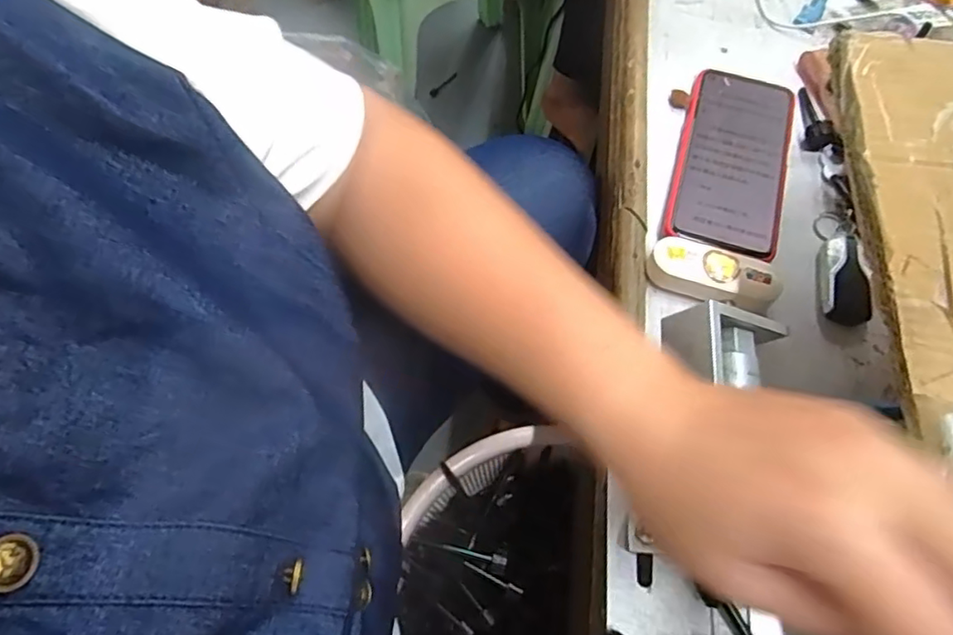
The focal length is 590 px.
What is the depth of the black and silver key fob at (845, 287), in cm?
41.0
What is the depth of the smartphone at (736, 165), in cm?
43.4
